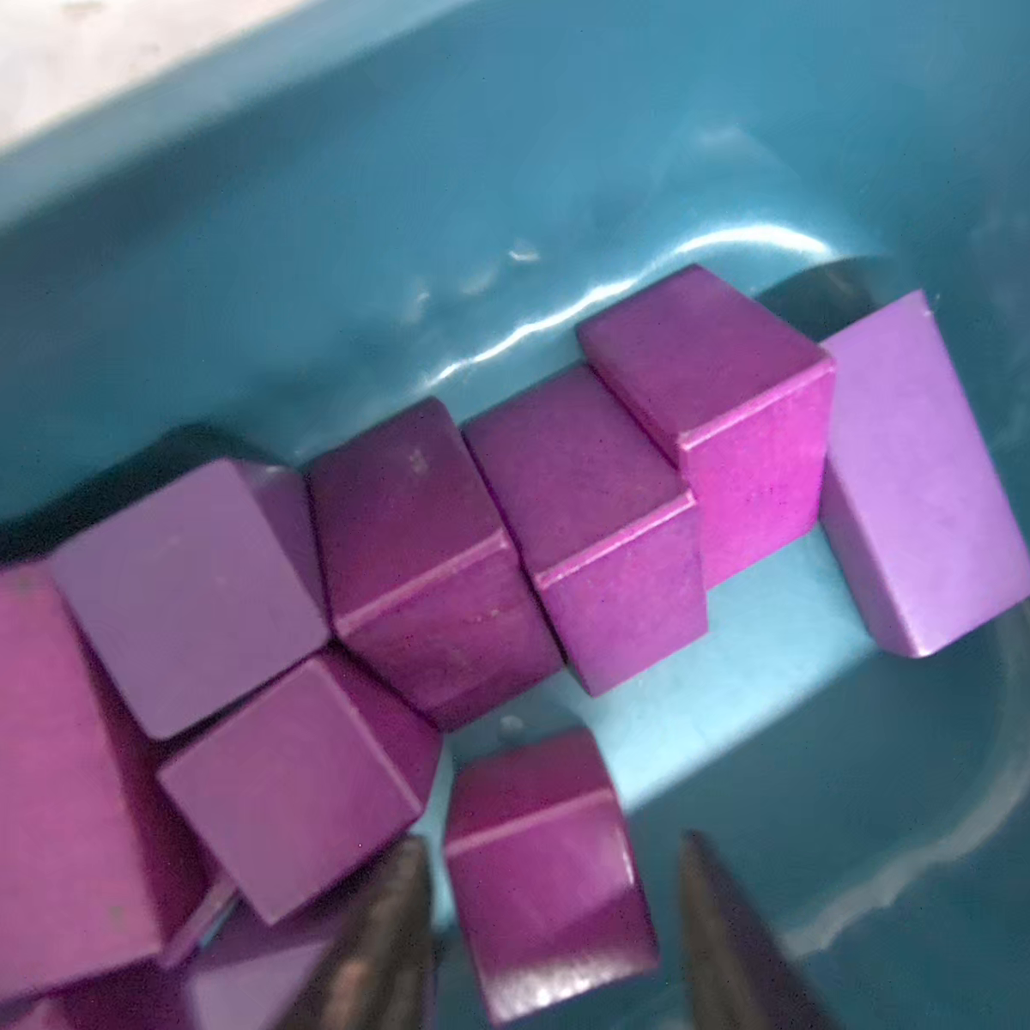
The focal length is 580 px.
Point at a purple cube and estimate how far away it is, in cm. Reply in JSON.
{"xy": [548, 901], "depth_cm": 8.9}
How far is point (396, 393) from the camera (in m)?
0.109
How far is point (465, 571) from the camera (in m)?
0.088
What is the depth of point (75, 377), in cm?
7.5
